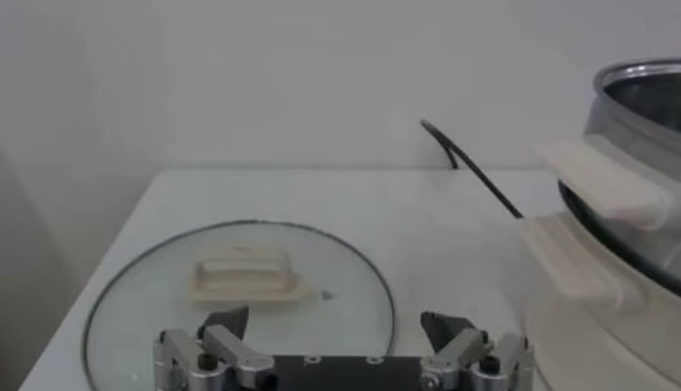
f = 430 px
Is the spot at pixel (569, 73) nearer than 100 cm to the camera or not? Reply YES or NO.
YES

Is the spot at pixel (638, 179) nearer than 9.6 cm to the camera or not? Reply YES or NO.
NO

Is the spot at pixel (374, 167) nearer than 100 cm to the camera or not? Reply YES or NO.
YES

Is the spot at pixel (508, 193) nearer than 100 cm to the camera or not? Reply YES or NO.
YES

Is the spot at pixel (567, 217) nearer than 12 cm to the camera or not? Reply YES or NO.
NO

